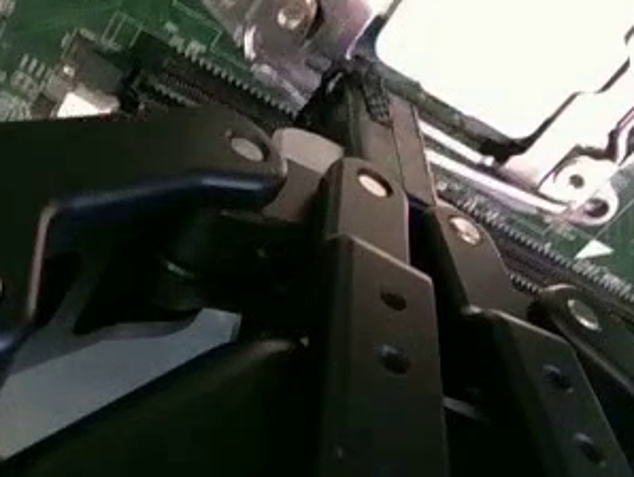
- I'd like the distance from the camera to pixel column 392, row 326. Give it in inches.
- 3.6 inches.
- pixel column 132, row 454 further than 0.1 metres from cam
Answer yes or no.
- No.
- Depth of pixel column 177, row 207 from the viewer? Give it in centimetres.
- 10.5 centimetres.
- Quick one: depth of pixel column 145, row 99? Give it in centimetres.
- 16.4 centimetres.
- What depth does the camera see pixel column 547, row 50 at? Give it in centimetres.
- 15.8 centimetres.
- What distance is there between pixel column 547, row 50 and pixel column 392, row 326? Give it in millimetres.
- 88 millimetres.
